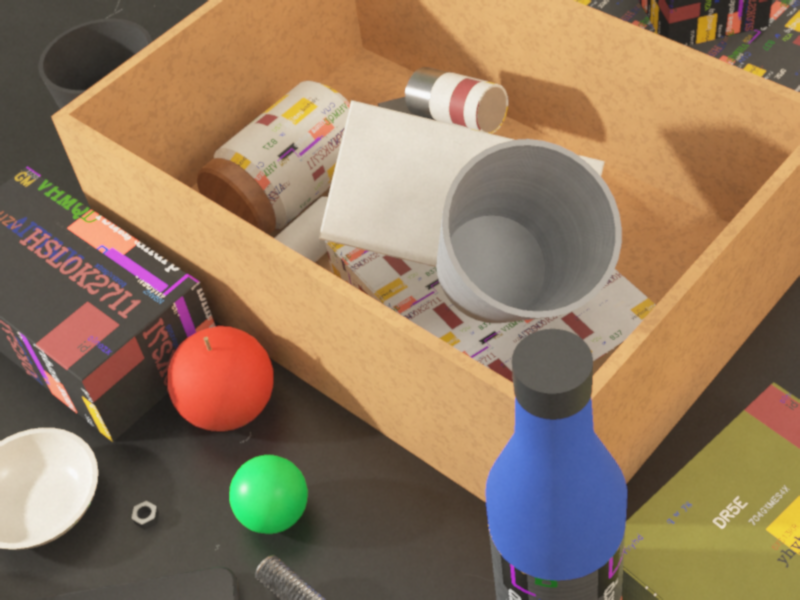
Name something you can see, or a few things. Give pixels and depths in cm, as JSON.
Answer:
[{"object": "box", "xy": [89, 305], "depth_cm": 73.6}, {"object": "bottle", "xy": [555, 482], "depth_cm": 49.8}]

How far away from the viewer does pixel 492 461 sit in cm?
65.3

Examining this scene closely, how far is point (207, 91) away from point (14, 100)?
205 mm

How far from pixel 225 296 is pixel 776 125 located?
0.338 metres

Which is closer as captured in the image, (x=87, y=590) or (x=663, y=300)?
(x=663, y=300)

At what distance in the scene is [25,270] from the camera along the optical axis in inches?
29.90

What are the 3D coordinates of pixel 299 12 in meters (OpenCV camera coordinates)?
(-0.070, -0.201, 0.880)

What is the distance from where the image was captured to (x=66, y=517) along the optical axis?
71.2 cm

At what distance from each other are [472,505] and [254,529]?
120mm

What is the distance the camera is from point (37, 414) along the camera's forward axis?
2.519 feet

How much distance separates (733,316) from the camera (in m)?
0.703

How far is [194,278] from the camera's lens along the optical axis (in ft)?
2.544

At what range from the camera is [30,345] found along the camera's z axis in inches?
28.77

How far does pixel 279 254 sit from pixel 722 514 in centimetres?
26.5

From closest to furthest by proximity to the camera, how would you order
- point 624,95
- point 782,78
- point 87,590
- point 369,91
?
point 87,590, point 624,95, point 782,78, point 369,91

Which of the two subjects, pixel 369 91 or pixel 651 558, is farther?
pixel 369 91

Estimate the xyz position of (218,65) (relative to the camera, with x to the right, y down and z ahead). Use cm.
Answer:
(-12.1, -15.7, 84.1)

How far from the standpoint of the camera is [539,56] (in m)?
0.821
